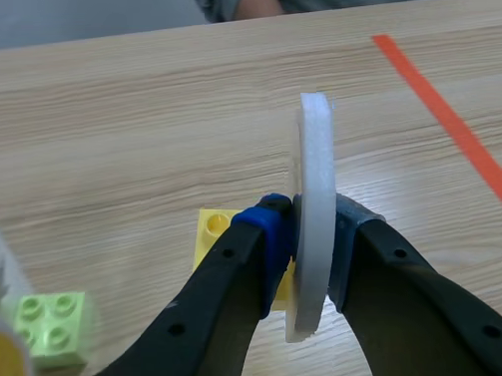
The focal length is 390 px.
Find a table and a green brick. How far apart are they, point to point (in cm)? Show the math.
Table: pixel (100, 110), depth ≈ 32.5 cm
Green brick: pixel (52, 321), depth ≈ 19.2 cm
Gap across the image ≈ 13.9 cm
Depth gap = 32.5 - 19.2 = 13.3 cm
Straight-line distance = sqrt(gap across the image^2 + depth gap^2) = sqrt(13.9^2 + 13.3^2) = 19.2 cm
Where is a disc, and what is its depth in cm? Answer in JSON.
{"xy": [310, 199], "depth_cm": 11.5}
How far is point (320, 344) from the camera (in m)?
0.208
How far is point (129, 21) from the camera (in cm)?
88.3
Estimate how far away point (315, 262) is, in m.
0.119
